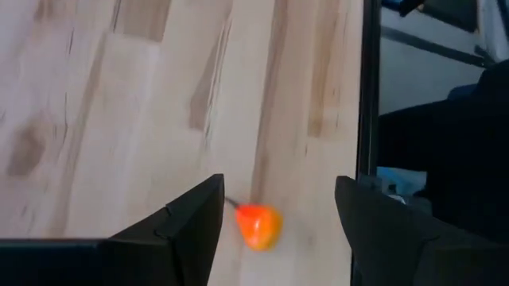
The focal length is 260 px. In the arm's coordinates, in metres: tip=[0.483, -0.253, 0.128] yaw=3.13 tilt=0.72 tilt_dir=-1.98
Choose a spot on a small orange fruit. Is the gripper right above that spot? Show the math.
Small orange fruit: pixel (258, 226)
Where the gripper would land: (228, 206)
Error right in the image: about 0.017 m
Error up in the image: about -0.016 m
Image right, in the arm's axes = (cos(yaw), sin(yaw)) = (cos(3.13), sin(3.13)) = (-1.000, 0.012)
Image up, in the arm's axes = (-sin(yaw), cos(yaw)) = (-0.012, -1.000)
Move = error right * image right + error up * image up = 0.017 * (-1.000, 0.012) + (-0.016) * (-0.012, -1.000) = (-0.017, 0.016) m
Target = tip + move = (0.483, -0.253) + (-0.017, 0.016) = (0.466, -0.237) m
Length of the move = sqrt((-0.017)^2 + 0.016^2) = 0.023 m
Lined up (within 0.02 m)? 0.023 >= 0.02, so no
